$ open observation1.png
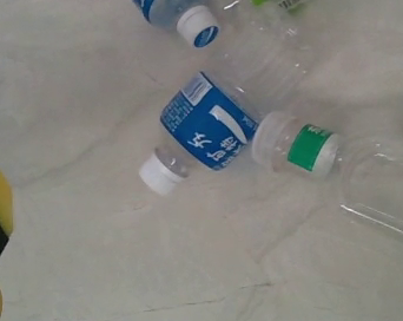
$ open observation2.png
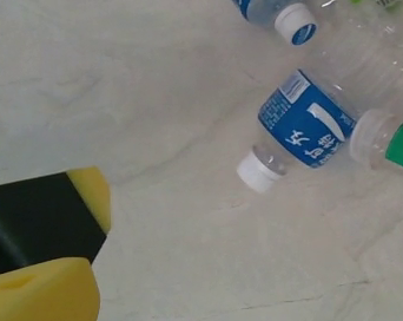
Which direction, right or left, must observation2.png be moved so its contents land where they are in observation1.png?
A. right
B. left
B. left
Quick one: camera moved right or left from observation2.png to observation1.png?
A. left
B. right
B. right
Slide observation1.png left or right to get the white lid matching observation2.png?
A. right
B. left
A. right
